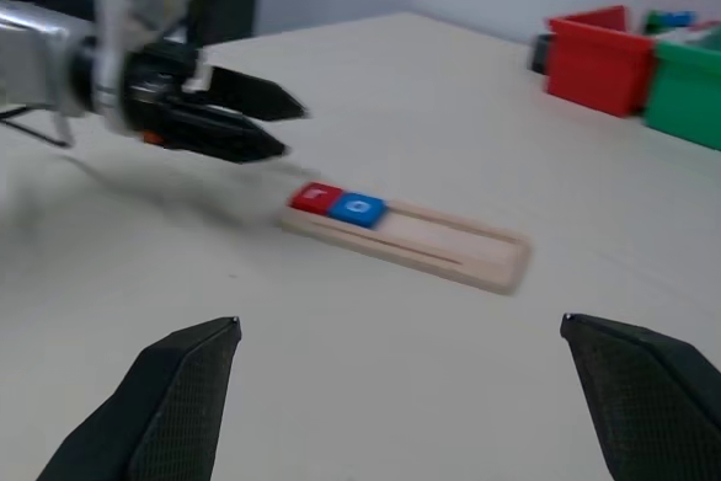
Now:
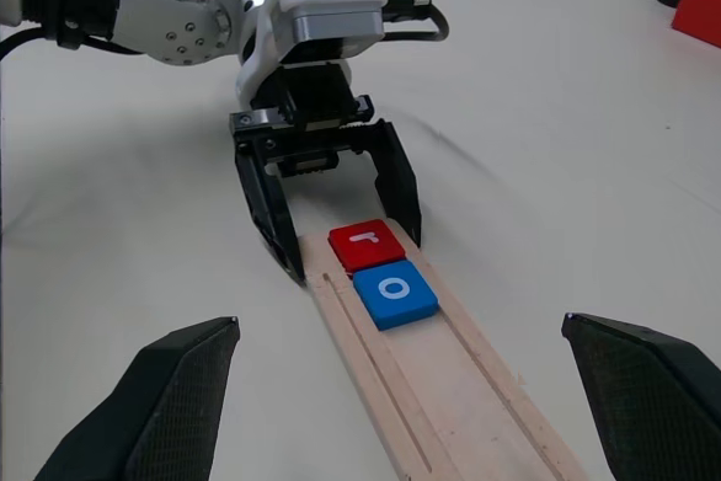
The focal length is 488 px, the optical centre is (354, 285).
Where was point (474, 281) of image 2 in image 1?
[458, 426]
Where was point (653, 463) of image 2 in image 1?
on the gripper
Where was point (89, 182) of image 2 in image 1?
out of view
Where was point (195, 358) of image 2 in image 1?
on the gripper
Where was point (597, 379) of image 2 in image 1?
on the gripper
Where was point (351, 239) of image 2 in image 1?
moved
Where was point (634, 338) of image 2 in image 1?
on the gripper
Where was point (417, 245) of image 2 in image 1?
moved
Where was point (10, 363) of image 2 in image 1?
out of view
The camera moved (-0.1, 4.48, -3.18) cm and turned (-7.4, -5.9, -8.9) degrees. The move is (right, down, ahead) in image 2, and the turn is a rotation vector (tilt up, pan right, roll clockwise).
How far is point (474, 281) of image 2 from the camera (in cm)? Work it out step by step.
In image 1: (458, 426)
Lens distortion: small
With the camera's turn undone = (458, 426) rotated by (7.4, 5.9, 8.9) degrees = (489, 381)
Disparity in y = 381 - 281 = 100 px
Pixels from centre = 381 - 285 = 96 px
Depth = (focal length * move down - pixels from centre * move ahead) / disparity = (488 * 4.48 - 96 * (-3.18)) / 100 = (2186.24 - (-305.28)) / 100 = 2491.52 / 100 = 24.9 cm
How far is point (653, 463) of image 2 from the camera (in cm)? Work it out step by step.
In image 1: it moves with the camera, so can't triangulate
Depth by eye: about 7.3 cm
